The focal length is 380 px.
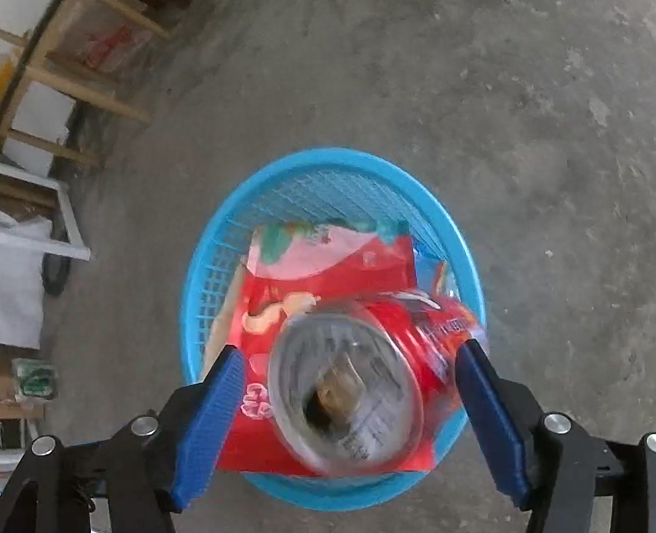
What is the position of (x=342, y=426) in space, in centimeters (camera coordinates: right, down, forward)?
(0.4, 5.2, 11.4)

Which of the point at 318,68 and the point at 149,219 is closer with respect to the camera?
the point at 318,68

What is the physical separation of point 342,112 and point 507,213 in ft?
0.932

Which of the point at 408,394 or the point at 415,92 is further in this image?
the point at 415,92

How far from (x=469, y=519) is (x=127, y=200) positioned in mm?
984

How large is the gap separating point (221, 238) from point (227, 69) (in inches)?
23.24

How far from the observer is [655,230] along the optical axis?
0.887 ft

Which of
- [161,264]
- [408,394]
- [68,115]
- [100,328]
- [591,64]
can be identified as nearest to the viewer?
[408,394]

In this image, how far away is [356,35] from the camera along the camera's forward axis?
531mm

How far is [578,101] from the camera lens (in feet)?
1.084

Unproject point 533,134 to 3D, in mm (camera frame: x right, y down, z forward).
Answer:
(231, -148, 359)

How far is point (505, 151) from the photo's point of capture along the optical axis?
37.7cm

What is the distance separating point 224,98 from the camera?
2.286 feet

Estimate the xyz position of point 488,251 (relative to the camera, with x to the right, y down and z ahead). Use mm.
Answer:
(169, -15, 373)

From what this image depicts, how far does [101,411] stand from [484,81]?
113.3 centimetres

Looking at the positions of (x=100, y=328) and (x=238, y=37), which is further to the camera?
(x=100, y=328)

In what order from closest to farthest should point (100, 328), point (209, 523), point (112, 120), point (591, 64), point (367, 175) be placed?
point (367, 175) < point (591, 64) < point (209, 523) < point (100, 328) < point (112, 120)

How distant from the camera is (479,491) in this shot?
0.323 metres

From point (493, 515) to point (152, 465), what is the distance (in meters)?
0.389

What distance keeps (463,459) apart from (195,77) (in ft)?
3.044

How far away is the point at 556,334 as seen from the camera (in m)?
0.317

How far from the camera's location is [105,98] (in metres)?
0.775

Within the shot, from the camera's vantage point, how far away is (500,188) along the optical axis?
375mm
